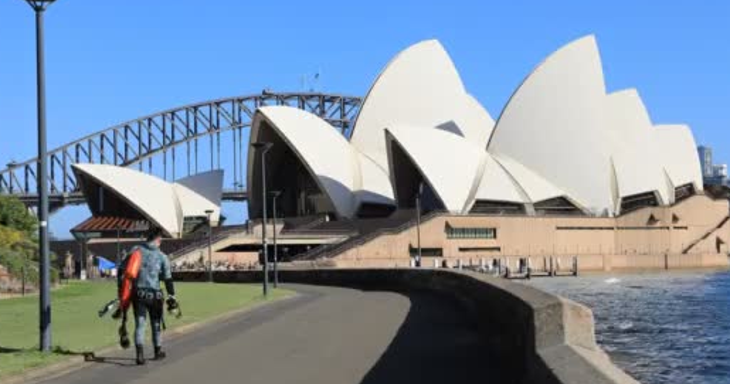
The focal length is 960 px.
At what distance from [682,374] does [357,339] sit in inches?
259

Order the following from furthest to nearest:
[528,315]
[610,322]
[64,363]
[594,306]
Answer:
[594,306], [610,322], [64,363], [528,315]

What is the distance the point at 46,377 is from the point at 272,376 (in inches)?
102

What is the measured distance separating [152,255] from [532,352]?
534 centimetres

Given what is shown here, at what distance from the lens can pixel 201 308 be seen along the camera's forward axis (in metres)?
23.6

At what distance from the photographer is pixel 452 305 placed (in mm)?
24361

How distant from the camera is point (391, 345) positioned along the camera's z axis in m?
14.6

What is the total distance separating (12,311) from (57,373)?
35.6 feet

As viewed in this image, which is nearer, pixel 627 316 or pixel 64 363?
pixel 64 363

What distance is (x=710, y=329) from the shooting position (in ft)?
92.8

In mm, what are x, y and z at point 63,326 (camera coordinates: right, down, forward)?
(-5600, 2499, 17990)

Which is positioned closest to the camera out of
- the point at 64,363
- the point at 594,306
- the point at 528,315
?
the point at 528,315

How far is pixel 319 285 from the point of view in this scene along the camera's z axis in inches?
1774

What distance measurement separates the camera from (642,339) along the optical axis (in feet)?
81.1

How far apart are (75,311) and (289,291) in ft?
44.3

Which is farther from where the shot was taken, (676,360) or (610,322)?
(610,322)

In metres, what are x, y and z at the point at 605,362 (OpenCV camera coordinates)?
(1.89, 1.33, 7.51)

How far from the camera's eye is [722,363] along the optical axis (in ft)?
65.6

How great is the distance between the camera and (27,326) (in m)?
17.4

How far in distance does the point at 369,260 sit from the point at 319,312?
56.8 metres

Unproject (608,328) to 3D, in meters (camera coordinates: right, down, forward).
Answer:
(7.23, 4.03, 28.36)

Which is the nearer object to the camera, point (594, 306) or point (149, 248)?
point (149, 248)

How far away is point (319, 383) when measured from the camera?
10.4 metres
